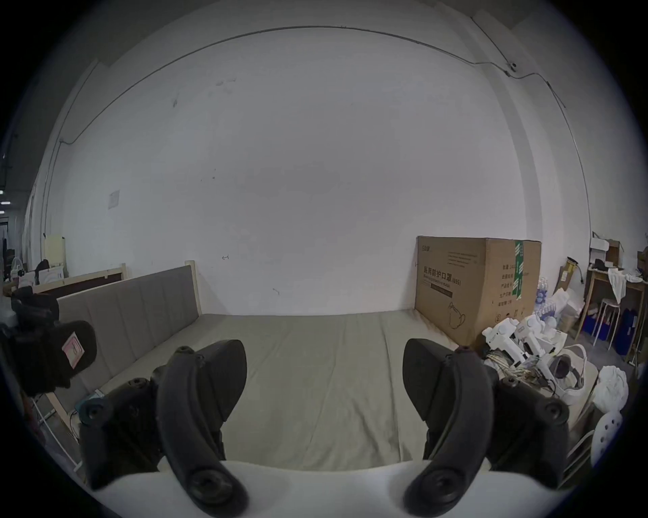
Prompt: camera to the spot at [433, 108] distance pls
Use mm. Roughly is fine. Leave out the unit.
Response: 1019

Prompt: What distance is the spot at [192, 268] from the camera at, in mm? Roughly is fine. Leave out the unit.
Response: 1106

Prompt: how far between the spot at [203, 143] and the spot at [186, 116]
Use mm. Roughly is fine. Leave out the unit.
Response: 428

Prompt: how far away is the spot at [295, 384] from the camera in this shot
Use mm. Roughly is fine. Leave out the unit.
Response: 553

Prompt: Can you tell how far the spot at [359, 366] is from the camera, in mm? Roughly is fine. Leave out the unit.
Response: 652

